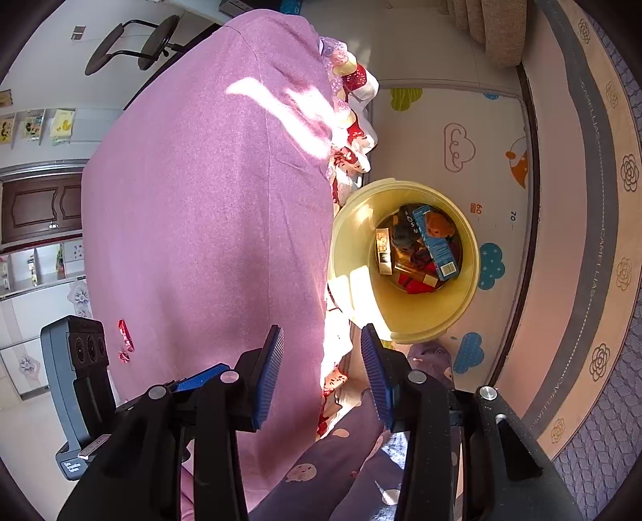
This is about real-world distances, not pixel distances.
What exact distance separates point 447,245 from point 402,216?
0.456ft

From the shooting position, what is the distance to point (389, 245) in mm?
609

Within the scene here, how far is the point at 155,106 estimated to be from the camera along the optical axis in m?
0.303

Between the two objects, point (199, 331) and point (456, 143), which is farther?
point (456, 143)

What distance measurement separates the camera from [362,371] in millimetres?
763

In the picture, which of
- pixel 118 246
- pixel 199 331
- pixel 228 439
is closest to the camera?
pixel 228 439

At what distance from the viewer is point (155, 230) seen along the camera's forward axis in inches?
12.25

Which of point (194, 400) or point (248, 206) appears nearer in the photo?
point (194, 400)

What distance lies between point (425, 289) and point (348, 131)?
1.378ft

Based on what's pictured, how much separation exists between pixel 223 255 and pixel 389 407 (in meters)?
0.243

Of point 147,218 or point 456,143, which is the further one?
point 456,143

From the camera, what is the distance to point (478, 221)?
526 millimetres

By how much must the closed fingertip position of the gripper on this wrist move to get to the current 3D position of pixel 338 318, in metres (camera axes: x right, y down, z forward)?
(0.039, 0.073, 0.410)

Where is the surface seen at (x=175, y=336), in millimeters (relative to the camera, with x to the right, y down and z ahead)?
(-243, 113, 351)

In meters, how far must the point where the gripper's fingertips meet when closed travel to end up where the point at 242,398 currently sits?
0.064

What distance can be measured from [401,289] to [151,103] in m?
0.741

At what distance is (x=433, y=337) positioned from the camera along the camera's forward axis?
0.381 m

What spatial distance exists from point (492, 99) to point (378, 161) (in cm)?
40.5

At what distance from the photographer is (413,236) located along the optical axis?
1.874ft

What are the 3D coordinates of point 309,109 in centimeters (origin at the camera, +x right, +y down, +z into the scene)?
(-1.5, -22.6, 29.3)

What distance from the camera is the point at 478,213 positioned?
0.522 metres

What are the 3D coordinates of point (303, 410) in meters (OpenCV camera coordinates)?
(-0.035, 0.295, 0.451)

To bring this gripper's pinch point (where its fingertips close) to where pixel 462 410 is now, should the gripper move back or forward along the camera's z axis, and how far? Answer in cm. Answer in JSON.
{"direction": "back", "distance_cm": 6.6}

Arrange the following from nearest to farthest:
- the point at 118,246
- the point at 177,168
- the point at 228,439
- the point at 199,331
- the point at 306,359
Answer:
the point at 228,439
the point at 177,168
the point at 199,331
the point at 306,359
the point at 118,246

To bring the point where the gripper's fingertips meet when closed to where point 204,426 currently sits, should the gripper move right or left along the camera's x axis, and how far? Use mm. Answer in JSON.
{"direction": "left", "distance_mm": 34}

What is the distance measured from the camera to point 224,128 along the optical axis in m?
0.229

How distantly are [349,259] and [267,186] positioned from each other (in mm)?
289
